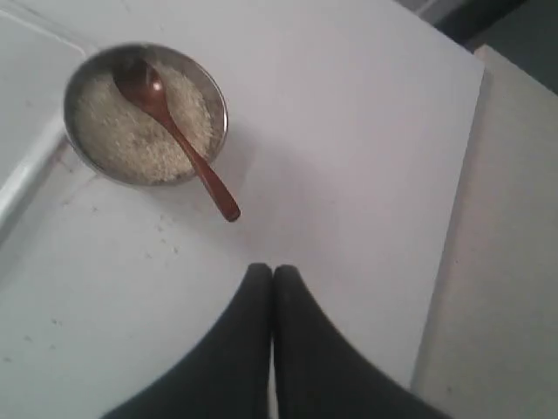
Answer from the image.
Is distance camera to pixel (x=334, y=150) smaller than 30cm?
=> No
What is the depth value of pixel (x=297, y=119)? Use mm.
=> Around 532mm
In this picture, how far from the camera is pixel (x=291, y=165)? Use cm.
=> Around 51.0cm
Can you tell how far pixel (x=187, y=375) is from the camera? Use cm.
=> Around 6.7cm
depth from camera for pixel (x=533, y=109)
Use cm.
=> Around 72.9cm
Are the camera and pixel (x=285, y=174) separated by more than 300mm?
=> Yes
